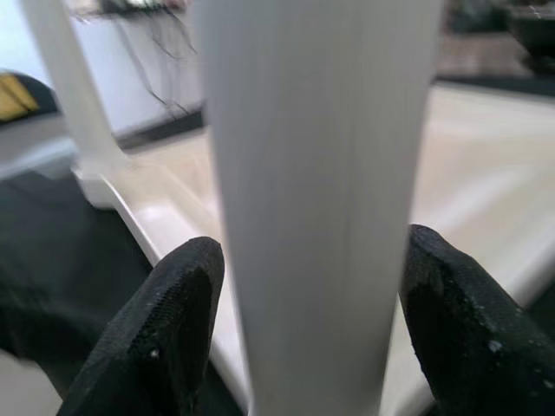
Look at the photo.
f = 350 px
**Question:** The point at (78, 85) is how far from the camera in inches? Format: JSON
**Answer:** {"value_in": 12.7}

**Question:** Compute the depth of the point at (386, 317) in camera coordinates. [inches] Format: JSON
**Answer:** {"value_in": 2.9}

**Question:** need distance the point at (517, 312) to the point at (386, 317)
[inches] Format: JSON
**Answer:** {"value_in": 0.9}

**Question:** Report the depth value at the point at (351, 295). [inches] Format: JSON
**Answer:** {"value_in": 2.6}

**Question:** How far off is the point at (62, 280) from whoever took this picture in inches? Format: JSON
**Answer:** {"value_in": 10.4}

